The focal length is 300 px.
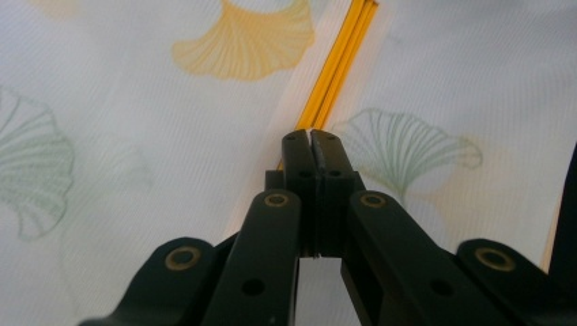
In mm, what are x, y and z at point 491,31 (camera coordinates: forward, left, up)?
(123, -86, 55)

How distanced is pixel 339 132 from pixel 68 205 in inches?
3.80

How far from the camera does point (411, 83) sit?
117 mm

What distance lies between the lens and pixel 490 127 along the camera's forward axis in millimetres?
117

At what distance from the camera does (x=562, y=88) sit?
0.380 ft

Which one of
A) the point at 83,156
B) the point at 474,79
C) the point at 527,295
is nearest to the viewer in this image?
the point at 527,295

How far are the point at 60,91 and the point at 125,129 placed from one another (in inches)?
1.05

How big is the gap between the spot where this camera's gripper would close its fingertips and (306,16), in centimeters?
6.0

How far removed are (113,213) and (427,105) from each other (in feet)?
0.40

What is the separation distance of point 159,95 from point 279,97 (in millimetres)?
43

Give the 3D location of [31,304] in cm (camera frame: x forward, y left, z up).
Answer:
(9.3, 8.1, -4.5)

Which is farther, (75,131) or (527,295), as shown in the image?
(75,131)

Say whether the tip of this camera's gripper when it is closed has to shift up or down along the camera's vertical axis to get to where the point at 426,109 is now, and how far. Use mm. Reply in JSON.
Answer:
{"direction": "up", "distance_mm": 23}

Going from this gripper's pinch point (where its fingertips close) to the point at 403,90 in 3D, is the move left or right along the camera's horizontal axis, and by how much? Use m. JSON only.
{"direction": "right", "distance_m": 0.035}

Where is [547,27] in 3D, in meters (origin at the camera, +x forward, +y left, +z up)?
(0.123, -0.109, 0.057)

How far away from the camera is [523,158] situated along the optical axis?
11.5 cm

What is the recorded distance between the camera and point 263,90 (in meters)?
0.11

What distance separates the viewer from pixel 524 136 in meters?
0.12

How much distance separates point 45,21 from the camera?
4.16 inches

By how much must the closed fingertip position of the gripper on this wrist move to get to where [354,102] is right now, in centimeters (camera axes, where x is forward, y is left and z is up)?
(0.1, -1.5, 2.5)

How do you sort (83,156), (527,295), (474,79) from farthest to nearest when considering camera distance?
(474,79) > (83,156) > (527,295)

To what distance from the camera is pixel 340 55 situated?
11.5 cm

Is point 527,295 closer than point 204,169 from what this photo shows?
Yes

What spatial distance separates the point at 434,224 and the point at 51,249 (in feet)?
0.44

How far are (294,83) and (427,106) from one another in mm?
53

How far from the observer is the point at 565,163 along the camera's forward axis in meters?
0.11
